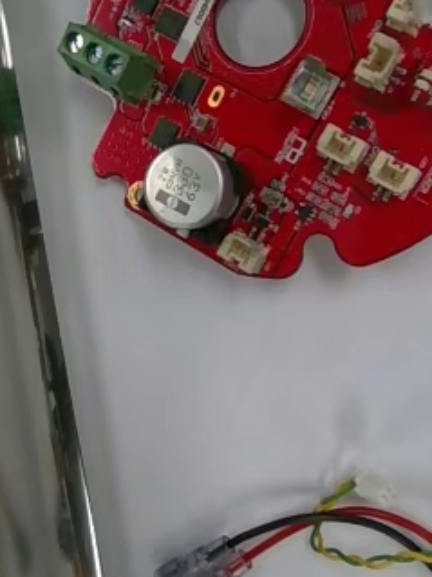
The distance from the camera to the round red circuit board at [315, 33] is 13.8 centimeters.
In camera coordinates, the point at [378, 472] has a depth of 16.1 centimeters.
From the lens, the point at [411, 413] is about 15.8 centimeters away.
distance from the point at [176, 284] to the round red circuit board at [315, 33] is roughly 5.8 centimeters
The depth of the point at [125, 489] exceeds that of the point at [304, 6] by 2.8 centimeters.
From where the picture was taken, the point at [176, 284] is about 15.8 centimeters away.
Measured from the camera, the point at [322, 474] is 16.2 centimeters away.
